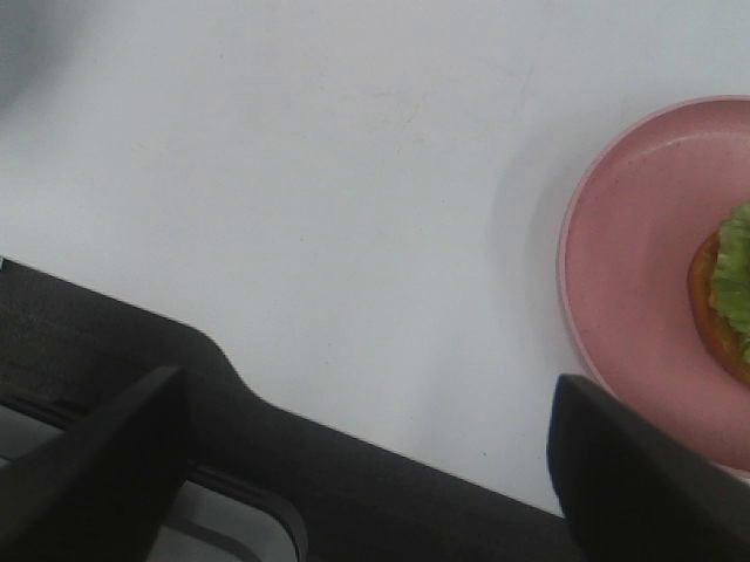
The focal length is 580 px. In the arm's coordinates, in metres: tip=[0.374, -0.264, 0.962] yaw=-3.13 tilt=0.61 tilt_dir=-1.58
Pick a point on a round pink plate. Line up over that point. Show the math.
Round pink plate: pixel (633, 269)
Spot straight below the gripper: (362, 408)
Error right in the image: about 0.147 m
Error up in the image: about 0.073 m
Image right, in the arm's axes = (cos(yaw), sin(yaw)) = (cos(-3.13), sin(-3.13)) = (-1.000, -0.012)
Image up, in the arm's axes = (-sin(yaw), cos(yaw)) = (0.012, -1.000)
Move = error right * image right + error up * image up = 0.147 * (-1.000, -0.012) + 0.073 * (0.012, -1.000) = (-0.146, -0.075) m
Target = tip + move = (0.374, -0.264) + (-0.146, -0.075) = (0.228, -0.339) m
Length of the move = sqrt((-0.146)^2 + (-0.075)^2) = 0.164 m
Lined up to begin with (within 0.02 m)? 0.164 >= 0.02, so no
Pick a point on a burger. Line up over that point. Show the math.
Burger: pixel (729, 294)
Spot straight below the gripper: (362, 408)
Error right in the image: about 0.176 m
Error up in the image: about 0.054 m
Image right, in the arm's axes = (cos(yaw), sin(yaw)) = (cos(-3.13), sin(-3.13)) = (-1.000, -0.012)
Image up, in the arm's axes = (-sin(yaw), cos(yaw)) = (0.012, -1.000)
Move = error right * image right + error up * image up = 0.176 * (-1.000, -0.012) + 0.054 * (0.012, -1.000) = (-0.175, -0.056) m
Target = tip + move = (0.374, -0.264) + (-0.175, -0.056) = (0.199, -0.320) m
Length of the move = sqrt((-0.175)^2 + (-0.056)^2) = 0.184 m
Lined up to begin with (within 0.02 m)? 0.184 >= 0.02, so no
